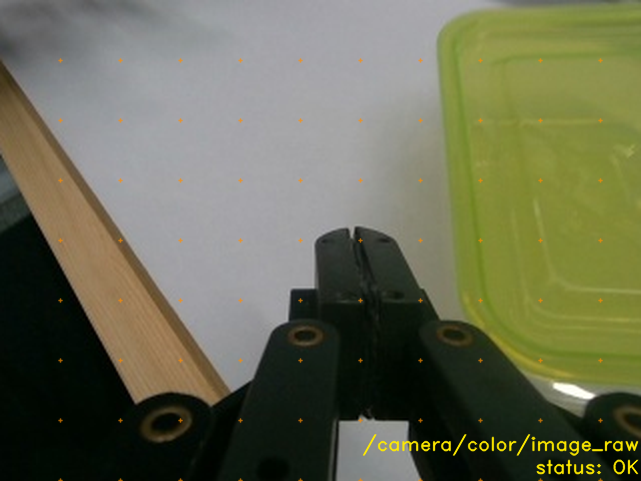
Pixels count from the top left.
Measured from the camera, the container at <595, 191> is nineteen centimetres away.
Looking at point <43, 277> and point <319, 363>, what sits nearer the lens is point <319, 363>.
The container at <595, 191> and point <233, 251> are sixteen centimetres apart.
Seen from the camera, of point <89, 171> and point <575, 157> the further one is point <89, 171>.
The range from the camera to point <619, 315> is sixteen centimetres.
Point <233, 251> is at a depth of nineteen centimetres.
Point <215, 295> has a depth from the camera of eighteen centimetres.
